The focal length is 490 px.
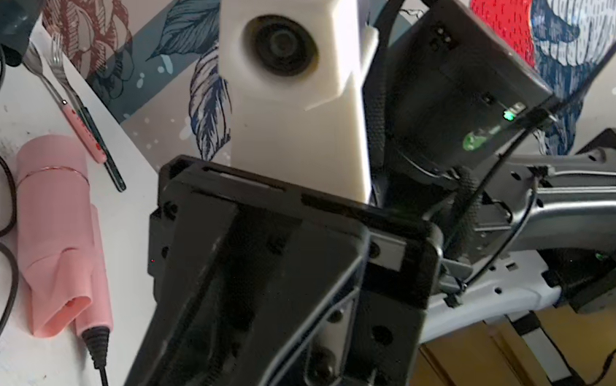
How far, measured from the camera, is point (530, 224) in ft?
1.16

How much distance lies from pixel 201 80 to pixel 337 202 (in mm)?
570

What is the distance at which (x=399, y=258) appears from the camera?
0.18m

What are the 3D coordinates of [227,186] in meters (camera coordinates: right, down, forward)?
(-0.029, -0.002, 0.174)

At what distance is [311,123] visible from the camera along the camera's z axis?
0.522 feet

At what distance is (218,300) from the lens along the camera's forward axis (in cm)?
16.9

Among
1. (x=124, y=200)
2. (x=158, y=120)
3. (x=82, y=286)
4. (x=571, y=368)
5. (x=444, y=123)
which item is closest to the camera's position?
(x=444, y=123)

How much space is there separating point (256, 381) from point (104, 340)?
325 millimetres

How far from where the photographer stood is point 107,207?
54.0cm

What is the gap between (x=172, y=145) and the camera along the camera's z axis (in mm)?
752

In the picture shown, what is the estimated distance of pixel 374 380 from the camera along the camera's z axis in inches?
7.47

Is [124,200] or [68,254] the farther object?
[124,200]

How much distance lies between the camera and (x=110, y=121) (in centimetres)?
64.2

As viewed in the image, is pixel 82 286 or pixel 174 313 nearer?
pixel 174 313

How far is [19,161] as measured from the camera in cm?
39.6

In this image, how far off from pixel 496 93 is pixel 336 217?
0.298 feet

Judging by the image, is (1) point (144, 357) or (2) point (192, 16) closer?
(1) point (144, 357)

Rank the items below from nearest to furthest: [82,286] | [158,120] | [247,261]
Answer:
[247,261] → [82,286] → [158,120]

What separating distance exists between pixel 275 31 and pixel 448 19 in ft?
0.38

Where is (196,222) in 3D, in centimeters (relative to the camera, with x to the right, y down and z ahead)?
(-3.7, 0.9, 16.2)

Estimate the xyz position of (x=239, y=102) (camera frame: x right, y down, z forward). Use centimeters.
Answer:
(-2.2, -2.7, 16.0)

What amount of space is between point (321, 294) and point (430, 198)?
120 mm

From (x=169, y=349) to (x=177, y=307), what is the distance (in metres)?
0.01
